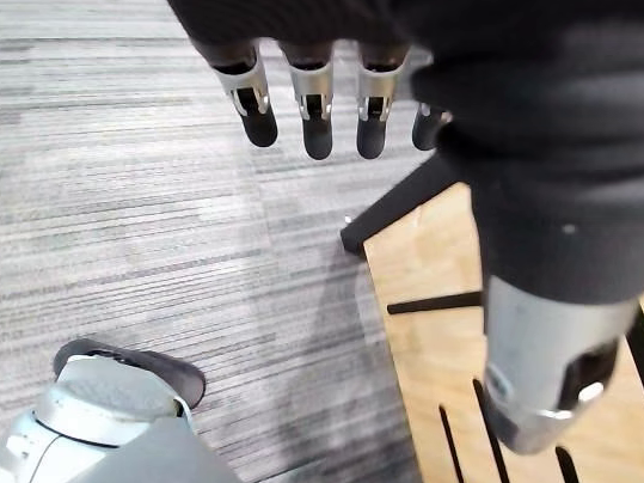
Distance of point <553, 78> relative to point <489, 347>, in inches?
2.5

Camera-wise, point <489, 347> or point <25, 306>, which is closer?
point <489, 347>

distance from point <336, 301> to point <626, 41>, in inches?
23.5

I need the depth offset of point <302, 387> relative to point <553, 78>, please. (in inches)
21.1

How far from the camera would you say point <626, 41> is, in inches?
1.7

